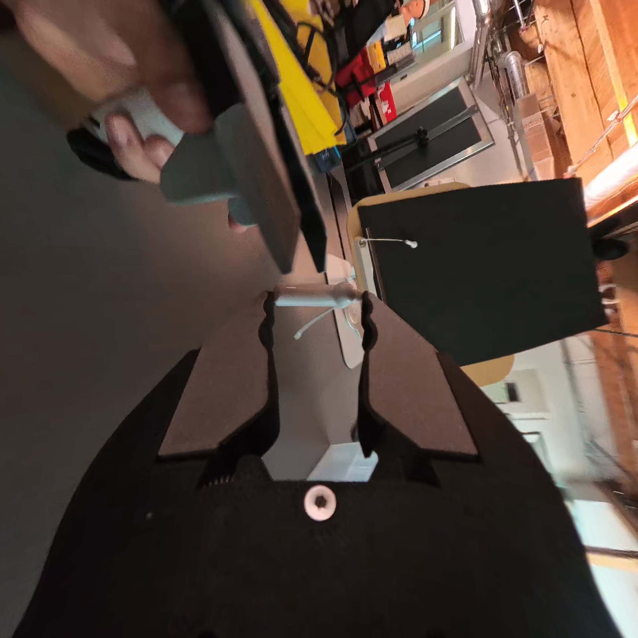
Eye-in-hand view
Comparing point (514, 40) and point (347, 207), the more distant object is point (514, 40).
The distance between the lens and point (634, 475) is fifteen feet.
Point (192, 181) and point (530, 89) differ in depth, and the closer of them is point (192, 181).
